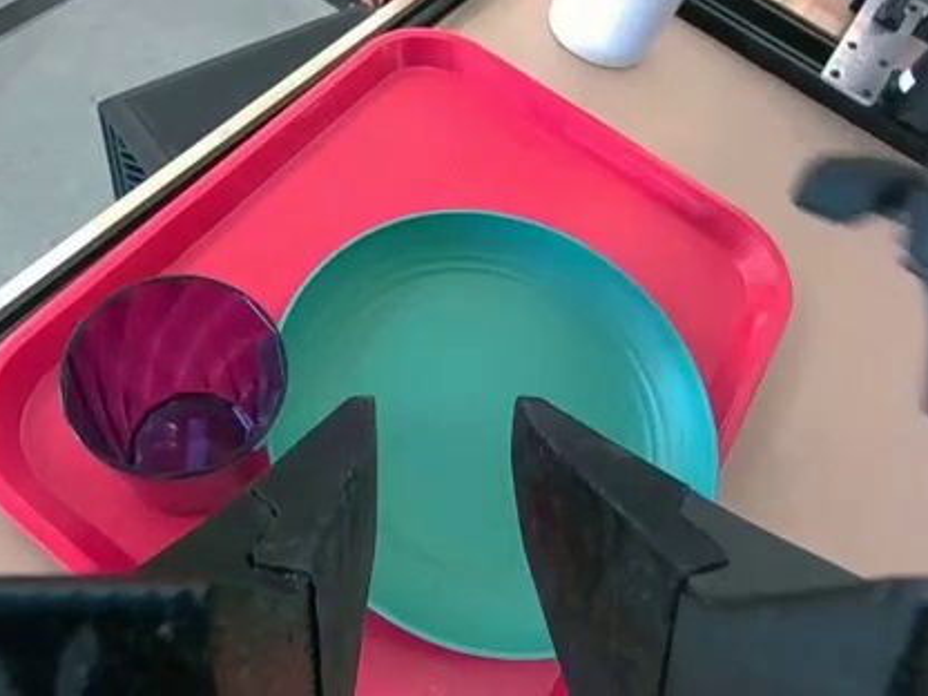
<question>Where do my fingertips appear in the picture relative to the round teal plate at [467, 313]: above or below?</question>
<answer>In the picture, the fingertips are below the round teal plate at [467, 313].</answer>
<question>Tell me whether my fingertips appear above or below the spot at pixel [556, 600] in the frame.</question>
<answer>In the frame, the fingertips are above the spot at pixel [556, 600].</answer>
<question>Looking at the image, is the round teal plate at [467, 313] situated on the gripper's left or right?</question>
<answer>Hmm, right.</answer>
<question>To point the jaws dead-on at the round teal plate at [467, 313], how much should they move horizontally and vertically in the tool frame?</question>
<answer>It's 4.3 centimeters right and 10.6 centimeters down.</answer>
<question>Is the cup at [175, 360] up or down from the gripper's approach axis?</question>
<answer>The gripper should go down.</answer>
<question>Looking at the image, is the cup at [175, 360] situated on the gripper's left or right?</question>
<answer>Hmm, left.</answer>
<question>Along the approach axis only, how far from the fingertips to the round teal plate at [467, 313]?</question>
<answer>32.7 centimeters or so.</answer>
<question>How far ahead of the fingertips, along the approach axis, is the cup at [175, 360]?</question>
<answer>About 23.9 centimeters along the axis.</answer>
